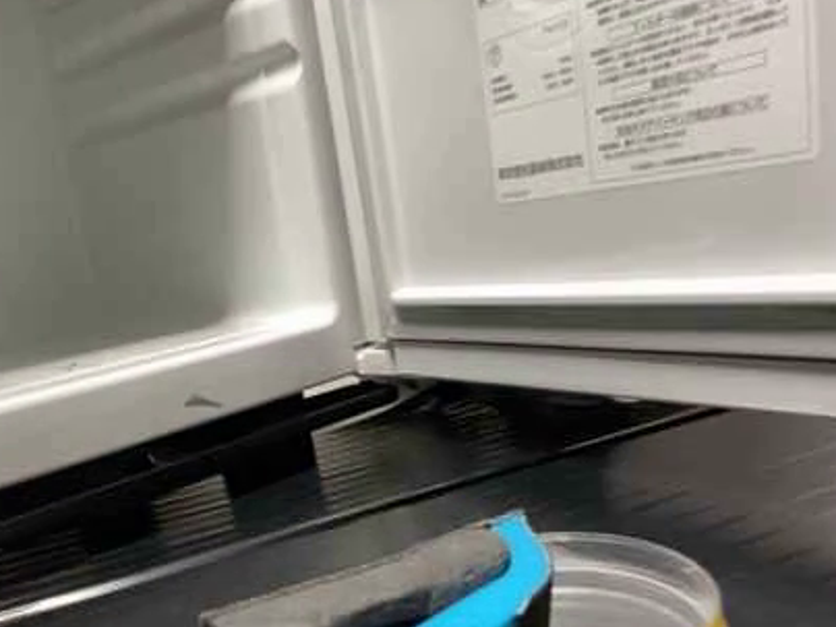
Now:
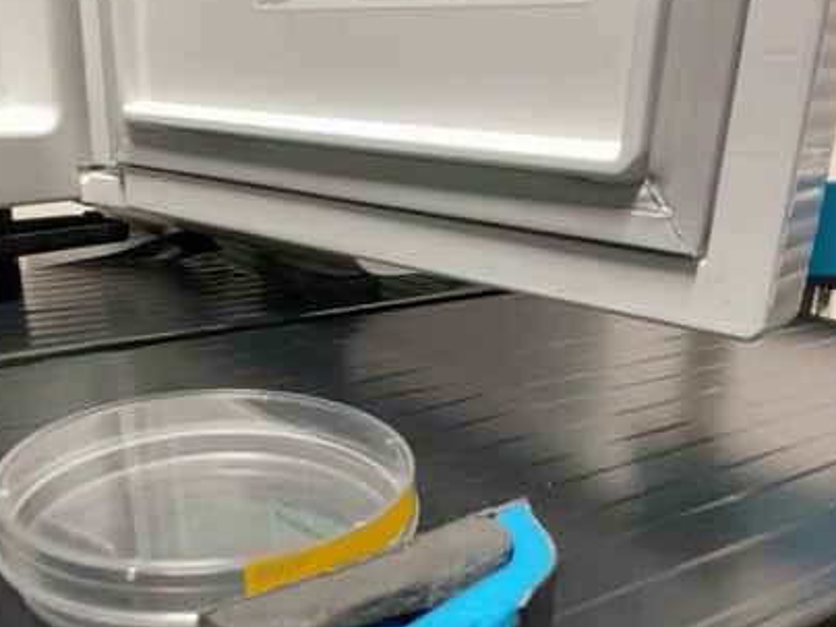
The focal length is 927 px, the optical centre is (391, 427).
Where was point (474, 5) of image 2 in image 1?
[703, 173]
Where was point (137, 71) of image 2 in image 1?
[400, 264]
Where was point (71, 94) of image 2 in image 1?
[345, 289]
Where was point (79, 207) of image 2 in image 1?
[356, 379]
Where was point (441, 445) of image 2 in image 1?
[730, 565]
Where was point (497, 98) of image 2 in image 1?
[736, 247]
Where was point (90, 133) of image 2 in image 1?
[362, 318]
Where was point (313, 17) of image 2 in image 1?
[553, 201]
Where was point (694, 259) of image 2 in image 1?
out of view
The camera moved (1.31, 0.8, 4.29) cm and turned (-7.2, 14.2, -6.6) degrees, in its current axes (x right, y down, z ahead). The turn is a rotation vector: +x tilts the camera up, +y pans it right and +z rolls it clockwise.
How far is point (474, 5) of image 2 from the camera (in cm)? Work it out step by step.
Same point in image 1: (703, 173)
Lens distortion: small
With the camera's turn undone = (703, 173) rotated by (7.2, -14.2, 6.6) degrees = (503, 85)
Disparity in y = 85 - 5 = 80 px
Pixels from centre = 85 - 427 = -342 px
Depth = (focal length · move down - pixels from centre · move ahead) / disparity = (927 · 0.8 - (-342) · 4.29) / 80 = (741.6 - (-1467.18)) / 80 = 2208.78 / 80 = 27.6 cm
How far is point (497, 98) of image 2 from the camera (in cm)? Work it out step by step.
Same point in image 1: (736, 247)
Lens distortion: small
With the camera's turn undone = (736, 247) rotated by (7.2, -14.2, 6.6) degrees = (522, 164)
Disparity in y = 164 - 98 = 66 px
Pixels from centre = 164 - 427 = -263 px
Depth = (focal length · move down - pixels from centre · move ahead) / disparity = (927 · 0.8 - (-263) · 4.29) / 66 = (741.6 - (-1128.27)) / 66 = 1869.87 / 66 = 28.3 cm
